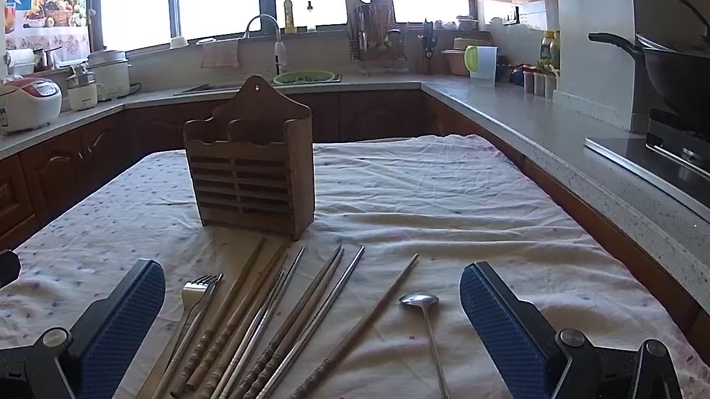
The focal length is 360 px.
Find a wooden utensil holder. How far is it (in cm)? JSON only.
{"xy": [250, 157], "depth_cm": 39.6}
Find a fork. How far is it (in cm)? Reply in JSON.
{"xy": [192, 293], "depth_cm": 30.7}
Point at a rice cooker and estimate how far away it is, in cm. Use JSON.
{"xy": [22, 103], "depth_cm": 104.8}
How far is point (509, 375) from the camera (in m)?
0.067
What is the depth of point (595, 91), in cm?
67.2
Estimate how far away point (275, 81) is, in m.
1.693
